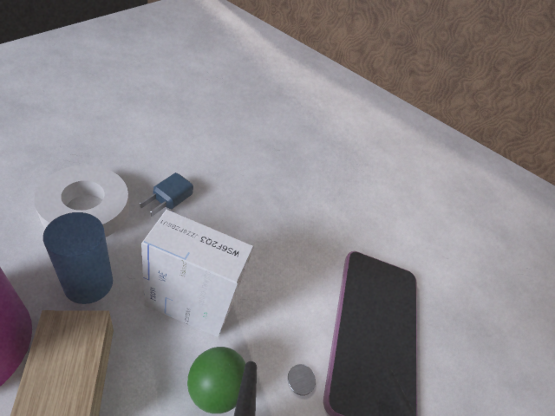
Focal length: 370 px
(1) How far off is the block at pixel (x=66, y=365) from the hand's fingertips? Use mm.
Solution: 177
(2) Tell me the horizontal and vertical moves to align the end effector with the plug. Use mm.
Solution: left: 114; up: 47
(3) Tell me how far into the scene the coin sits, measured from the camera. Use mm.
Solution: 270
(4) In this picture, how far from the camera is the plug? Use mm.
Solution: 330
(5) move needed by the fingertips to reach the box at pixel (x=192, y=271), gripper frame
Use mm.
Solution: left: 64; up: 5; forward: 117
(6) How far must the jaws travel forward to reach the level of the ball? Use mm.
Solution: 116
